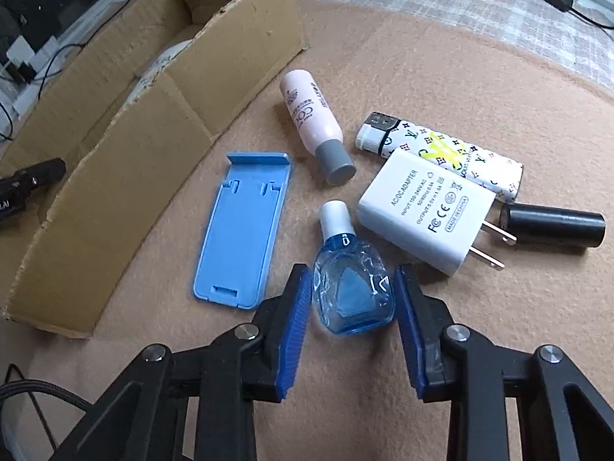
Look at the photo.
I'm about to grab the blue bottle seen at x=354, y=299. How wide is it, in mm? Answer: 26mm, roughly.
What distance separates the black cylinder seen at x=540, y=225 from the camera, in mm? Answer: Looks like 115mm.
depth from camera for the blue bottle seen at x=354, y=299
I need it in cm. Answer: It's about 11.0cm away.
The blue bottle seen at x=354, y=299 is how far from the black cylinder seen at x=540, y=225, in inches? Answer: About 3.3in apart.
